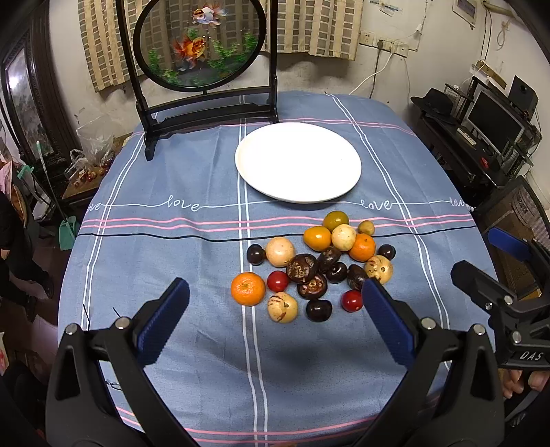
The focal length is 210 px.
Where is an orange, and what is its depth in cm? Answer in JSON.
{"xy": [247, 286], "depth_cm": 25.7}
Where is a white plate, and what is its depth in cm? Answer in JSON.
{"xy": [293, 162], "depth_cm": 43.7}
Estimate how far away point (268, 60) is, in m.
0.892
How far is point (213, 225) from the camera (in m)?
0.348
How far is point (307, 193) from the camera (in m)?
0.384
